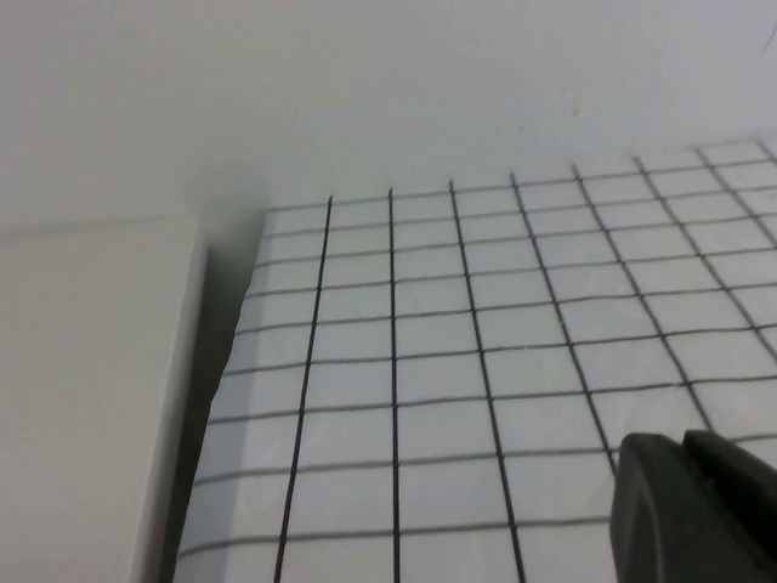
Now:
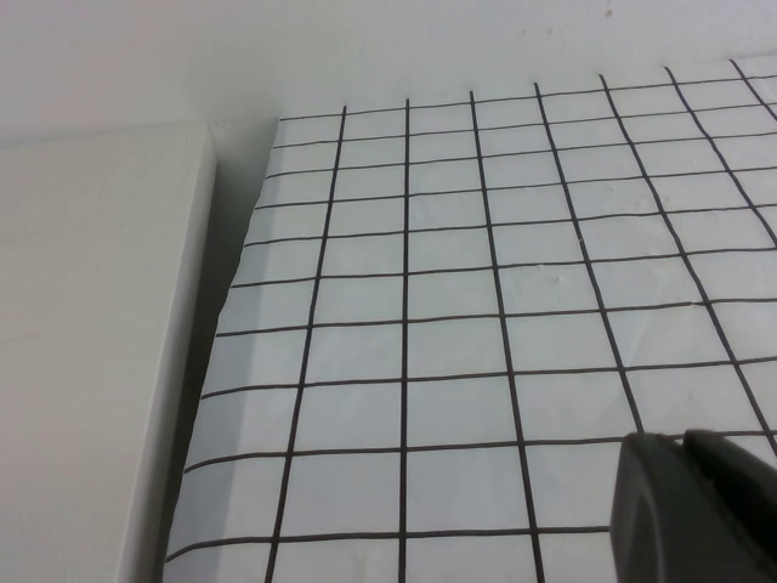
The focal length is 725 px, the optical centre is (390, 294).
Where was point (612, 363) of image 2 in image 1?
[599, 444]
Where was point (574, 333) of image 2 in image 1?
[560, 414]
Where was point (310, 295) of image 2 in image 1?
[301, 381]
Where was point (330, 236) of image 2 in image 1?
[319, 322]
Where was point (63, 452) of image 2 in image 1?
[54, 546]
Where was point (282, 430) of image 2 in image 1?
[275, 515]
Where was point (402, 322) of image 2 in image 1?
[391, 406]
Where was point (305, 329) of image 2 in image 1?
[297, 415]
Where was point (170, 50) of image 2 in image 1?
[164, 147]
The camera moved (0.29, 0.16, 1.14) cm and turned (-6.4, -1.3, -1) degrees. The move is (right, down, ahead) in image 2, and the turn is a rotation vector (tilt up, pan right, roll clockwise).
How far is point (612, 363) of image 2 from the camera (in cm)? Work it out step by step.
Match in image 1: (599, 444)
Lens distortion: small
Corrected for the turn = (599, 444) rotated by (6.4, 1.3, 1) degrees = (611, 366)
Parallax in y = 366 - 363 = 3 px, too small to triangulate
Depth ≈ 32.9 cm
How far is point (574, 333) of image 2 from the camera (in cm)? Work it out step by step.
Match in image 1: (560, 414)
Lens distortion: small
Corrected for the turn = (560, 414) rotated by (6.4, 1.3, 1) degrees = (574, 335)
Parallax in y = 335 - 333 = 2 px, too small to triangulate
Depth ≈ 34.7 cm
